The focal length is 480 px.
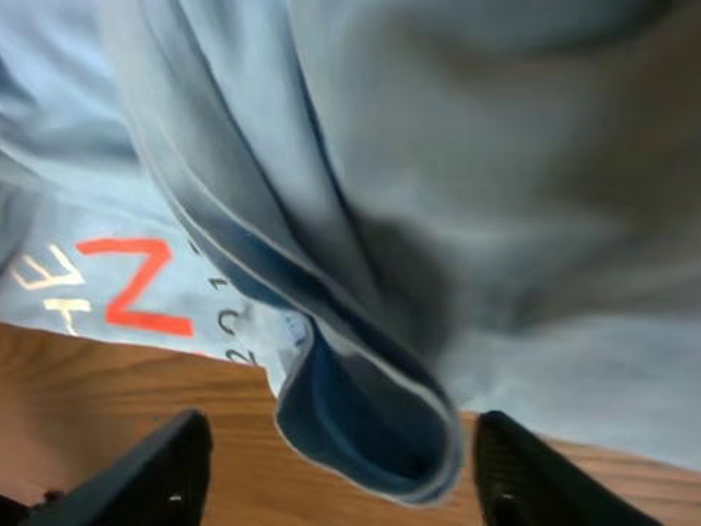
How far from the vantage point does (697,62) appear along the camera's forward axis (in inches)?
3.51

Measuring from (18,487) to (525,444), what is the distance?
605 millimetres

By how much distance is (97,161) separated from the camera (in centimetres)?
15.7

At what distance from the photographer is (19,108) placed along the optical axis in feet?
0.518

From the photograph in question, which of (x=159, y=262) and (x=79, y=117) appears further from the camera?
(x=159, y=262)

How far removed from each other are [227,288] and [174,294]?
2.7 cm

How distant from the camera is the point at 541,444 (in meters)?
0.076

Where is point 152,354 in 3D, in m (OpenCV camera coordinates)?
(-0.101, 0.047, 0.239)

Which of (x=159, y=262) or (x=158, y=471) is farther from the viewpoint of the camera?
(x=159, y=262)

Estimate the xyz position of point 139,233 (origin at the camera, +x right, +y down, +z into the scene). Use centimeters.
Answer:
(-8.4, -1.2, 18.7)

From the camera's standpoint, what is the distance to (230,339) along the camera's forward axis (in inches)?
7.38

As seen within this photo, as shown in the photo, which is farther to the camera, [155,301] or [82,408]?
[82,408]

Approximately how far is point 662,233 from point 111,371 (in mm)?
271

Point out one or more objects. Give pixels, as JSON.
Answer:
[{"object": "shirt", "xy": [367, 417]}]

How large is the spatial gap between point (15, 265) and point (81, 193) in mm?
90

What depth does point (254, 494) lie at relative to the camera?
274mm

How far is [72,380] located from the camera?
0.296 metres

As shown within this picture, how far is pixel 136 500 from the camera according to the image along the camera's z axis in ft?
0.205
